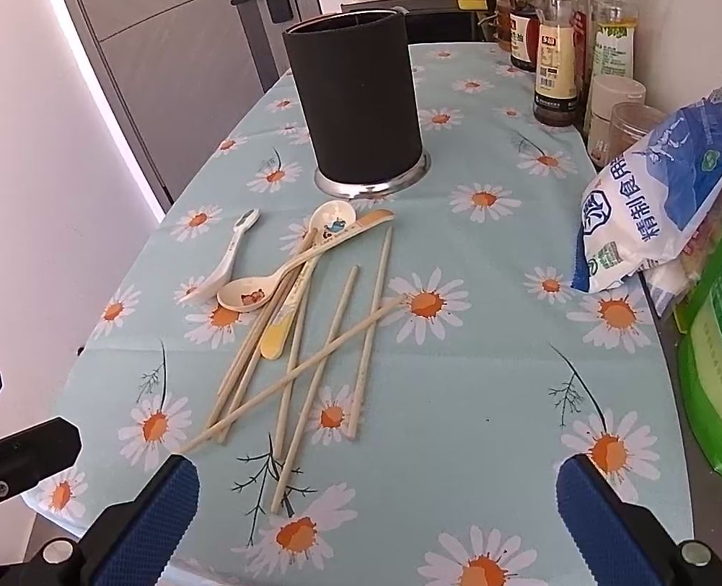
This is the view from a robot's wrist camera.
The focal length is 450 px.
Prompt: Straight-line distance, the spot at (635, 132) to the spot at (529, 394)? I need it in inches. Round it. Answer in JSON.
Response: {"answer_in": 9}

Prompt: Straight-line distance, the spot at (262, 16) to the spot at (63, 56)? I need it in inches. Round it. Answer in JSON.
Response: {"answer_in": 31}

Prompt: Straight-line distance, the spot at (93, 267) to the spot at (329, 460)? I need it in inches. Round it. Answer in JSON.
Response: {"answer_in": 65}

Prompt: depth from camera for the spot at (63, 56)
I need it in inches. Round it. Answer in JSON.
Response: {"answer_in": 48}

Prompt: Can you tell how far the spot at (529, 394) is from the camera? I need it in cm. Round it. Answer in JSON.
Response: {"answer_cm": 24}

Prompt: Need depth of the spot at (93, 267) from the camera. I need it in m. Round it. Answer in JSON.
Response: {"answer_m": 1.51}

